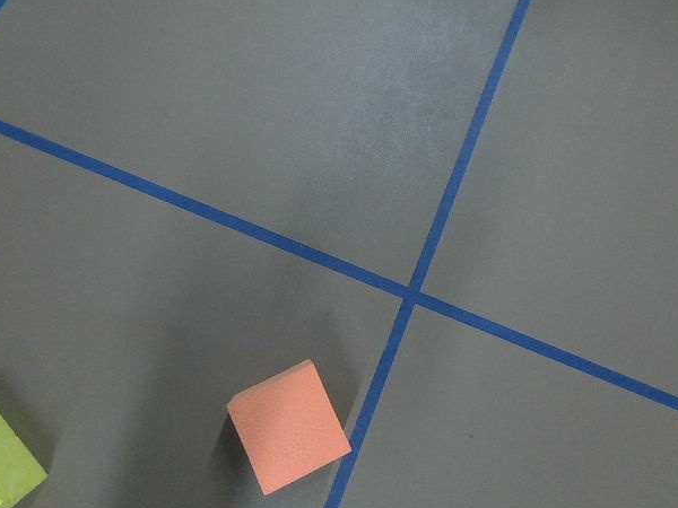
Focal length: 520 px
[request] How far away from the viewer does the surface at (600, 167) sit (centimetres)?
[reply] ~43.9 cm.
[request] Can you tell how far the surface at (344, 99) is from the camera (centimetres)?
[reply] ~43.1 cm.
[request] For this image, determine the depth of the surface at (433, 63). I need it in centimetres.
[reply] ~44.2 cm.
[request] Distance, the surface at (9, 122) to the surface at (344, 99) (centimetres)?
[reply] ~26.3 cm.
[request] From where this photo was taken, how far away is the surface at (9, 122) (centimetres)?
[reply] ~40.7 cm.
